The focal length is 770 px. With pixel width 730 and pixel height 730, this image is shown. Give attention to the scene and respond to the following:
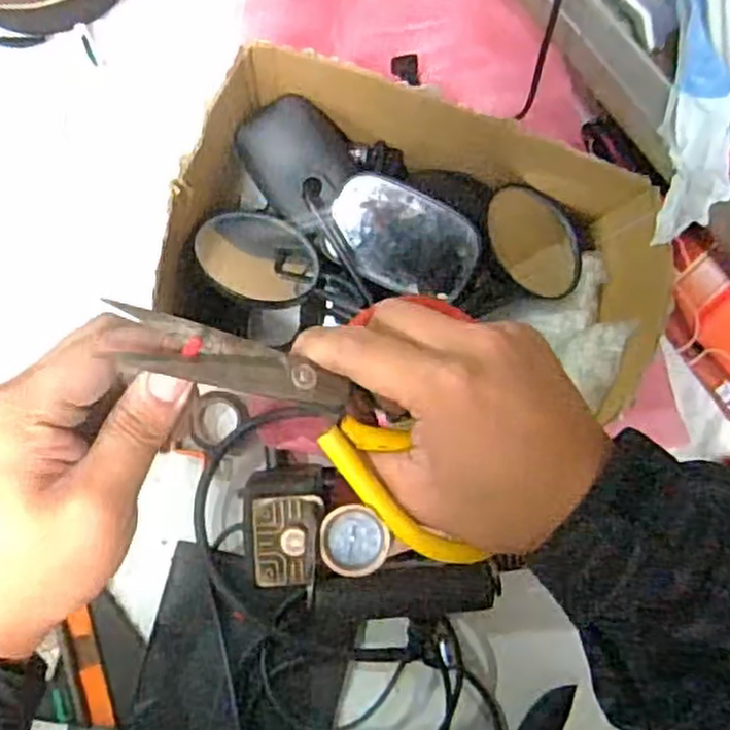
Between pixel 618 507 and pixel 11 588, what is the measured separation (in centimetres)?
23.2

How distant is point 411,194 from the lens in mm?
613

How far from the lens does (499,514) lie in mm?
314

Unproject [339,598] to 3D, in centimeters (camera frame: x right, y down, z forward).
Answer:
(-2.5, 21.6, 73.0)

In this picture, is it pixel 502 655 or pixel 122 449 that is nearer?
pixel 122 449

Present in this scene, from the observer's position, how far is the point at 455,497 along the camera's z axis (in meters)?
0.317

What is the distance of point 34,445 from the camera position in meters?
0.285

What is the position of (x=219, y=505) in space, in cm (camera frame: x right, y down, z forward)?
(-13.9, 13.2, 74.1)

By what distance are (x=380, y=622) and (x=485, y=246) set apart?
356 mm

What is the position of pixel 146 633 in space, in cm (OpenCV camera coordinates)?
(-19.9, 24.3, 71.2)

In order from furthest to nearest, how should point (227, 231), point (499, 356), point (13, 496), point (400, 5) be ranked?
1. point (400, 5)
2. point (227, 231)
3. point (499, 356)
4. point (13, 496)

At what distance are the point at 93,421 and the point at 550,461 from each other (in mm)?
182

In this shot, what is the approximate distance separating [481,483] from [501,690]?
0.503 metres

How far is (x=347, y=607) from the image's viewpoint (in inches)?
28.74

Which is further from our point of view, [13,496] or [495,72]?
[495,72]

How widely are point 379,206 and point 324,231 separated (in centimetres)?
5.2

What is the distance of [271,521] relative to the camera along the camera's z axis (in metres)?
0.620

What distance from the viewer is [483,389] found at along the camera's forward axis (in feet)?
0.987

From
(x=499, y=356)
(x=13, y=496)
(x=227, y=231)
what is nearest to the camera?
(x=13, y=496)

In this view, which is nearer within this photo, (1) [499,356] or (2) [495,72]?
(1) [499,356]

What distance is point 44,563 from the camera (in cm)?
28.7

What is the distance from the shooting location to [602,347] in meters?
0.618

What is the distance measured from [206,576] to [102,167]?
408 mm
